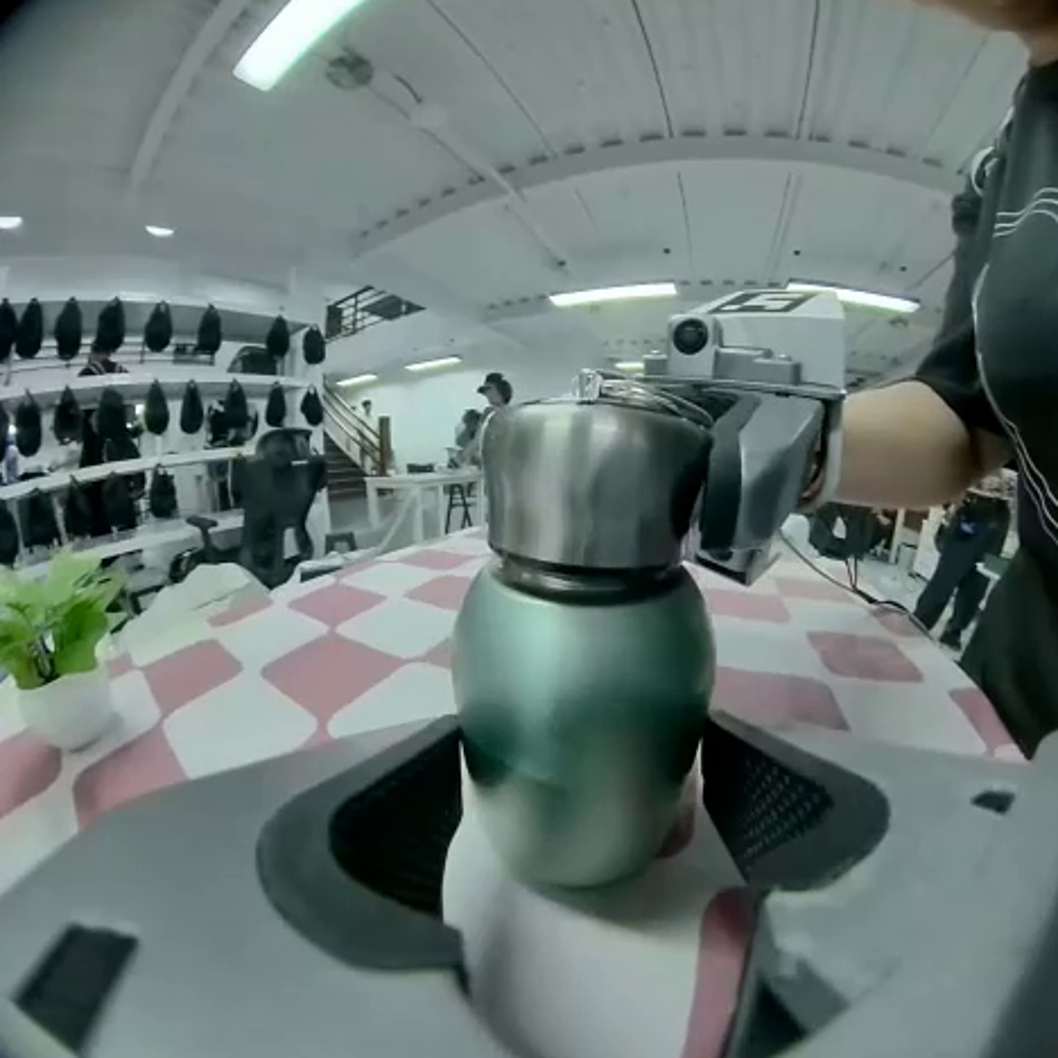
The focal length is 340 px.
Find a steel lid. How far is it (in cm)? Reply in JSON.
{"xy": [597, 484], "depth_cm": 6.6}
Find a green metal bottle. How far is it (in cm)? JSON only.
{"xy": [582, 704], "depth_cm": 6.3}
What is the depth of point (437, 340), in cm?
435.5
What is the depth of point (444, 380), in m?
4.70
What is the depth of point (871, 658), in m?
0.20
